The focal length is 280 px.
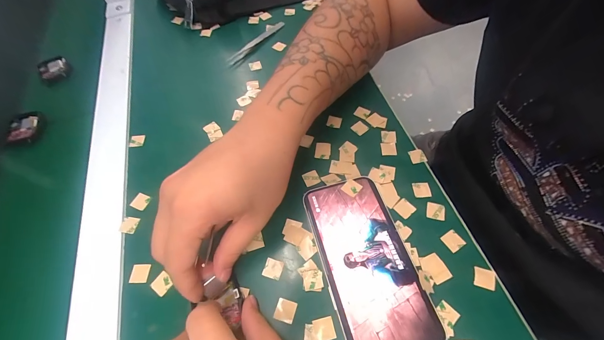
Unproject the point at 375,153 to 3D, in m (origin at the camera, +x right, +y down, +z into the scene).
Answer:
(0.077, -0.017, 0.287)

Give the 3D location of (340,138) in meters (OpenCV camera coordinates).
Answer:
(0.041, -0.034, 0.300)

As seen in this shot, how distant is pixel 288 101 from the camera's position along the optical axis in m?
0.22

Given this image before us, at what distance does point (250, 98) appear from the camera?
333 mm

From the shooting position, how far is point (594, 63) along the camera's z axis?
16.7 cm

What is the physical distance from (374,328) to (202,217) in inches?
5.74

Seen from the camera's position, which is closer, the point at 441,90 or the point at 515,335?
the point at 515,335

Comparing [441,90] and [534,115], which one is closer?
[534,115]

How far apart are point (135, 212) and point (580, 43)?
14.47 inches

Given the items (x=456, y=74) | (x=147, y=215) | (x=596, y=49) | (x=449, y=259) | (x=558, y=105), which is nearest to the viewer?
(x=596, y=49)

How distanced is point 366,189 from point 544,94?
0.479ft

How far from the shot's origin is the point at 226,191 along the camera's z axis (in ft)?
0.57

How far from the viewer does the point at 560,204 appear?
20.1 cm

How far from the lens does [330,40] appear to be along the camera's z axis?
0.841 feet

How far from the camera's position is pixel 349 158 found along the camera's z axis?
285 mm

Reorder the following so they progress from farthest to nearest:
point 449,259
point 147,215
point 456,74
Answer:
point 456,74, point 147,215, point 449,259

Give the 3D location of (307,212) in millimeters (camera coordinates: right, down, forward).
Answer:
(5, 38, 250)

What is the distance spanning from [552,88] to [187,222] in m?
0.26

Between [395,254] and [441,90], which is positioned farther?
[441,90]

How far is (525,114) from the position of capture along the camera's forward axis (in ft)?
0.68

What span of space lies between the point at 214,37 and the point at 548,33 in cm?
38.7

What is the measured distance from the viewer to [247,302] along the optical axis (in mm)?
209

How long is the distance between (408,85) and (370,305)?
1273mm
